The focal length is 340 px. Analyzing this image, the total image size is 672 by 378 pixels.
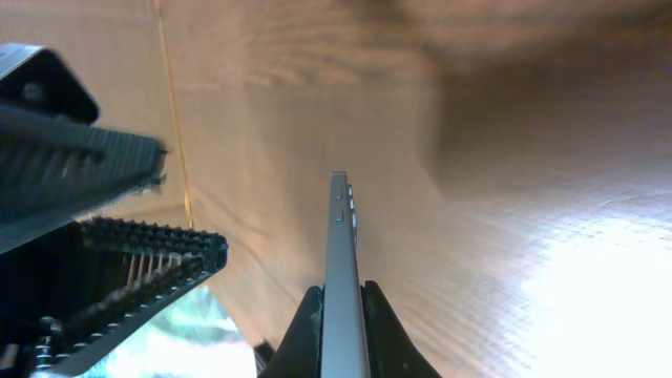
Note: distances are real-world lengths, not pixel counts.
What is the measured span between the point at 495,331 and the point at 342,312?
153 mm

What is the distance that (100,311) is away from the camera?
5.50 inches

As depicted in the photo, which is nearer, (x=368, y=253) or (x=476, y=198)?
(x=476, y=198)

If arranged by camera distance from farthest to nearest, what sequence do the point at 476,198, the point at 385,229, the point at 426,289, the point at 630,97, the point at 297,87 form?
1. the point at 297,87
2. the point at 385,229
3. the point at 426,289
4. the point at 476,198
5. the point at 630,97

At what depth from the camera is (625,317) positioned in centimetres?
14.0

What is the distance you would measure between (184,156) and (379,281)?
590mm

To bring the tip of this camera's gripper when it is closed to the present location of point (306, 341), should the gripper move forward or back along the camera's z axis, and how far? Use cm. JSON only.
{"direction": "back", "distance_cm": 2.7}

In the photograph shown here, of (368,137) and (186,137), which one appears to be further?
(186,137)

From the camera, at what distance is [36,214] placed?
8.1cm

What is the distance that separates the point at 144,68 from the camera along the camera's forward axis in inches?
26.05

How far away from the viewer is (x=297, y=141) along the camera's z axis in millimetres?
325

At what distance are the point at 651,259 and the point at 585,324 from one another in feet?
0.14

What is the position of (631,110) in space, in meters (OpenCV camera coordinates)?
(0.111, -0.028, 0.125)

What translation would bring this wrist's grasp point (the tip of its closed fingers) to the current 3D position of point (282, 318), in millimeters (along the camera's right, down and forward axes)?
(-66, 140, 357)

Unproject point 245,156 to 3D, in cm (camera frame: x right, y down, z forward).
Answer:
(-11.3, -3.9, 44.0)

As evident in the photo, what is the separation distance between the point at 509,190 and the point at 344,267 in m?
0.12

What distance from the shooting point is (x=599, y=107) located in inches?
5.23

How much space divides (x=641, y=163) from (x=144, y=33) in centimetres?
76.3

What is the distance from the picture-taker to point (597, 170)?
0.451 feet

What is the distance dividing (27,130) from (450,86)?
0.18 meters

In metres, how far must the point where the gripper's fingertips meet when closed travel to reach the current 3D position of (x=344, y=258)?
0.02

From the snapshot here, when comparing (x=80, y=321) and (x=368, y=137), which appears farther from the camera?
(x=368, y=137)

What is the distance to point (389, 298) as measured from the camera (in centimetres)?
26.2

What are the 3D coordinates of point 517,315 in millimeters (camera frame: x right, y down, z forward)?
(97, 68, 178)

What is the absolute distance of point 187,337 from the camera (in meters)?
0.85

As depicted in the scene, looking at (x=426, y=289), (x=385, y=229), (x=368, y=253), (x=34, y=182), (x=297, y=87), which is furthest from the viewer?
(x=297, y=87)

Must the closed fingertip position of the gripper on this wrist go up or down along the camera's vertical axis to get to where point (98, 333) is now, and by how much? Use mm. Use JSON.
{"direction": "down", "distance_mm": 23}
